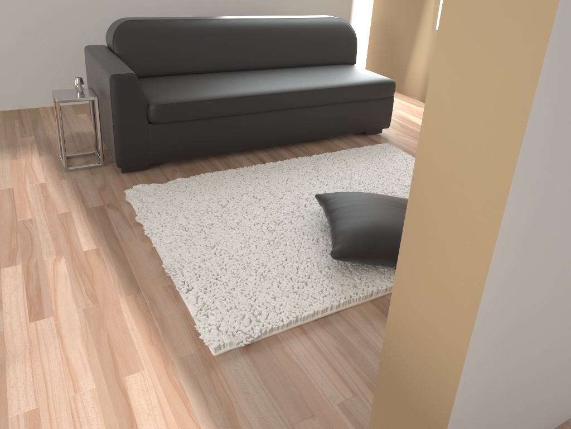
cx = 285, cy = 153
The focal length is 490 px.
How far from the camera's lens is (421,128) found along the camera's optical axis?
1.13m

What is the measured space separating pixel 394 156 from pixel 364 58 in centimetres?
247

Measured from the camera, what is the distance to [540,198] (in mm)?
1014

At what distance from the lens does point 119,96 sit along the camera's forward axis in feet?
9.46

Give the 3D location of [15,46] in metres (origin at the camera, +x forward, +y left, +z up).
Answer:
(3.95, 2.18, 0.86)

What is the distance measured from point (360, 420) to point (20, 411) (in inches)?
42.1

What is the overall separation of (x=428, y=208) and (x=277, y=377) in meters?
0.94

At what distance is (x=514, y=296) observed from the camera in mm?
1115

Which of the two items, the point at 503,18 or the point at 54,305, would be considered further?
the point at 54,305

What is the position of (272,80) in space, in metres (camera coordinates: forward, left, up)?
(3.60, 0.09, 0.54)

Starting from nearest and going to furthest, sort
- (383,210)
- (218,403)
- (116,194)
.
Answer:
1. (218,403)
2. (383,210)
3. (116,194)

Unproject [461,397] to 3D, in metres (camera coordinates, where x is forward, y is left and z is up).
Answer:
(1.17, -0.42, -0.58)

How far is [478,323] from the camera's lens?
108 cm

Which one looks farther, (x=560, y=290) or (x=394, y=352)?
(x=394, y=352)

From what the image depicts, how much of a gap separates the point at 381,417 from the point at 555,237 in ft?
2.44

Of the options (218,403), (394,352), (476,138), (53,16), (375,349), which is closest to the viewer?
(476,138)

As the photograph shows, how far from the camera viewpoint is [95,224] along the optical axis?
2547 millimetres

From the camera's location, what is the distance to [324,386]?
1685mm

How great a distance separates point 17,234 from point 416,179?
2.09 metres

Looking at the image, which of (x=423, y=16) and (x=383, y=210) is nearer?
(x=383, y=210)

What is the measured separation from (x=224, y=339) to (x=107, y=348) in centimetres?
42

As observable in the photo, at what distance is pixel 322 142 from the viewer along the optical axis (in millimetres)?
3832

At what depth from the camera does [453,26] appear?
1.01 metres
